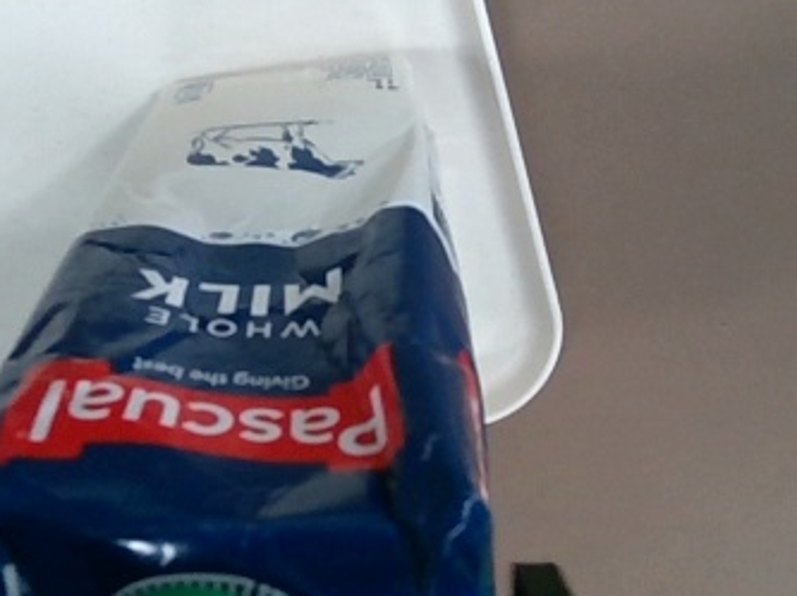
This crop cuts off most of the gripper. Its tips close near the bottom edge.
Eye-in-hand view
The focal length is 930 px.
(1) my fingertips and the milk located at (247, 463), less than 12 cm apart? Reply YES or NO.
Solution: YES
